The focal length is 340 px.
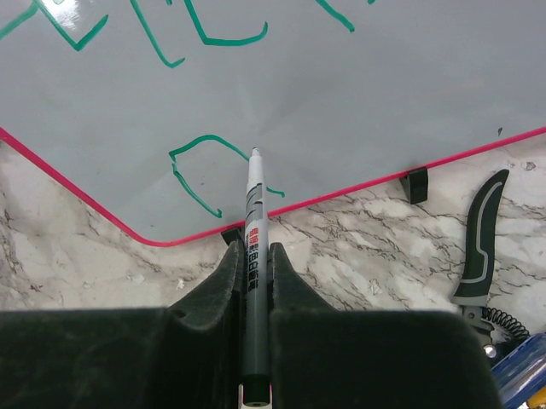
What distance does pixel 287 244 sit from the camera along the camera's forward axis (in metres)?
0.273

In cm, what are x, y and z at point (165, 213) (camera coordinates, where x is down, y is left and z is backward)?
(0.5, 8.0, -24.3)

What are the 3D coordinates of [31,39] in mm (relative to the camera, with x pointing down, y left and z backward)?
(-72, 104, -141)

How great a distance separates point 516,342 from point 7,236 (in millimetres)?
455

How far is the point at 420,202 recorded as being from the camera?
9.87 inches

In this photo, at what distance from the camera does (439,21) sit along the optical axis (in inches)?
6.20

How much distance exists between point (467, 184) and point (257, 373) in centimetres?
23.0

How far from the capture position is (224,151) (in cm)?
20.5

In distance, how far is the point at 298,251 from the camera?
0.270 metres

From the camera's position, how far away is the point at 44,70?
152mm

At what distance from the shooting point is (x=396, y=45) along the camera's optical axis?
0.165m

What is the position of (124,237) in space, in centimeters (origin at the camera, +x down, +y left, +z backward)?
(2.8, 14.1, -30.9)

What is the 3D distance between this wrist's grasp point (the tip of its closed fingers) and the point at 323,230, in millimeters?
128

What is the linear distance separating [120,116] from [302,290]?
0.462 feet

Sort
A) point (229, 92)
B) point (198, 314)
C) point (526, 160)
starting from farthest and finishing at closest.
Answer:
point (526, 160)
point (229, 92)
point (198, 314)

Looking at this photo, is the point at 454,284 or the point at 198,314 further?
the point at 454,284

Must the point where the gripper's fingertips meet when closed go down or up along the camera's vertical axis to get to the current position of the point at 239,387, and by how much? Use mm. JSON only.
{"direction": "down", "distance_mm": 33}

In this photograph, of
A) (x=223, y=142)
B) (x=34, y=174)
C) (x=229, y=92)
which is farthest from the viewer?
(x=34, y=174)

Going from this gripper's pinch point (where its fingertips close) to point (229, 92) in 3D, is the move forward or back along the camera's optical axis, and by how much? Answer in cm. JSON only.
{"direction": "forward", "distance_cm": 2.4}

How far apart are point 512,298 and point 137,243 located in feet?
0.988

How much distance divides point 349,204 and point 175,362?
0.236 m

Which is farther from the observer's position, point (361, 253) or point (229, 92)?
point (361, 253)

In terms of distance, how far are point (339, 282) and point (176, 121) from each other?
0.166 m

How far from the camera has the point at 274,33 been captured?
0.152 metres

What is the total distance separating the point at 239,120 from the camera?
0.616 feet

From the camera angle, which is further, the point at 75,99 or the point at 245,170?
the point at 245,170

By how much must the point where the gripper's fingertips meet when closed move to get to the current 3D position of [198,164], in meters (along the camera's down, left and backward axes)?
(-0.046, 0.043, -0.060)
